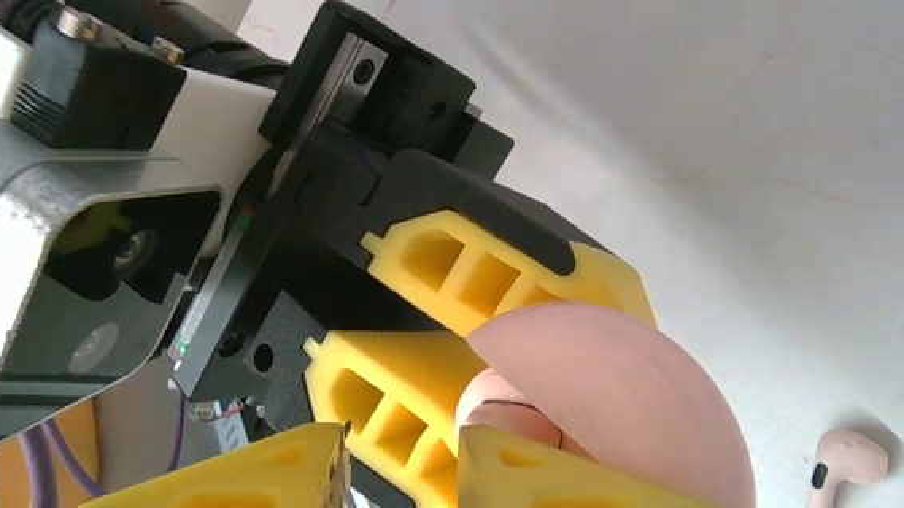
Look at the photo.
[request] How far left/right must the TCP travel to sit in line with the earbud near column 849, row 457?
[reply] 13.1 centimetres right
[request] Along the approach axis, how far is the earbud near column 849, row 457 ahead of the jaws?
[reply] around 6.3 centimetres
